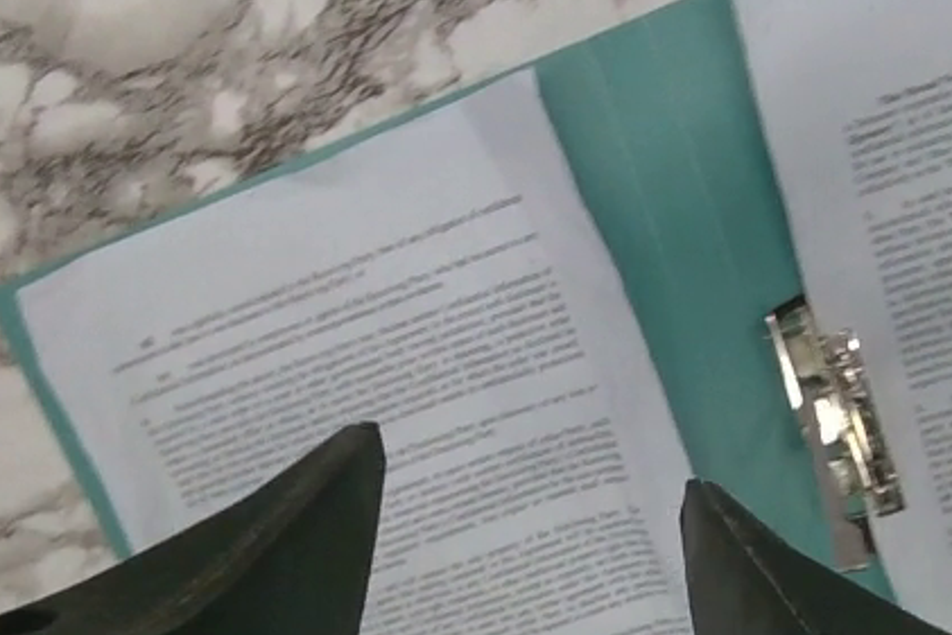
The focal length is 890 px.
- gap between jaw tips and the teal-green folder, in cm? Digits only.
= 18.7
